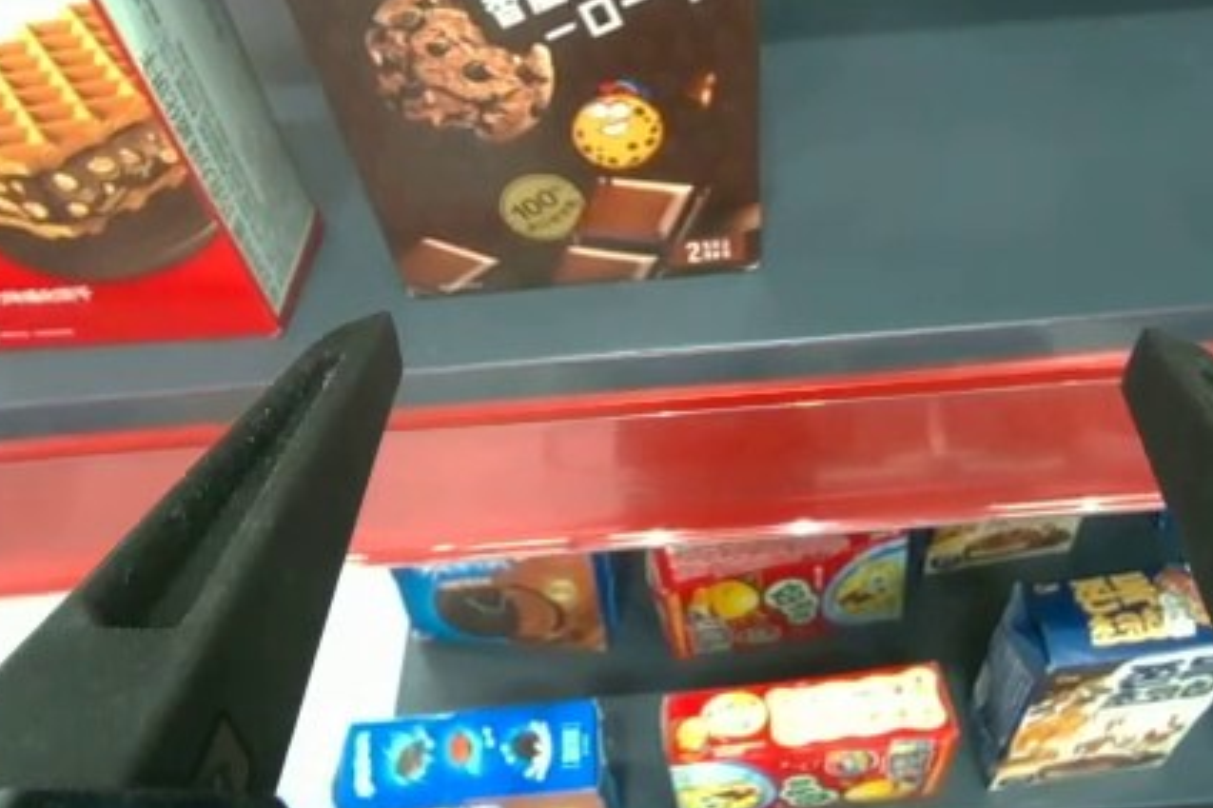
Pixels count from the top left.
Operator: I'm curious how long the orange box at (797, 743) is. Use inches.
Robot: around 5.5 in
